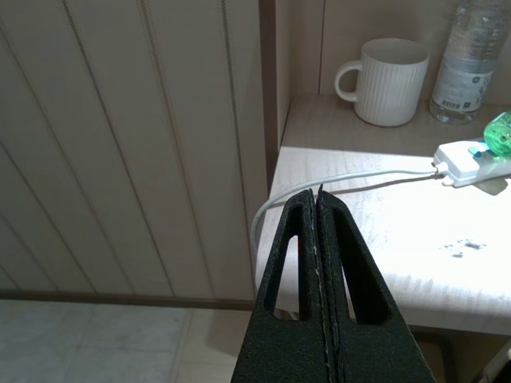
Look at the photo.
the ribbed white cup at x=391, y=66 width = 4.2 in
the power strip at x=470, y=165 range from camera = 16.7 in
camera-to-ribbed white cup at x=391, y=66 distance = 18.2 in
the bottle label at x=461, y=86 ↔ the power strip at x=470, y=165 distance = 5.0 in
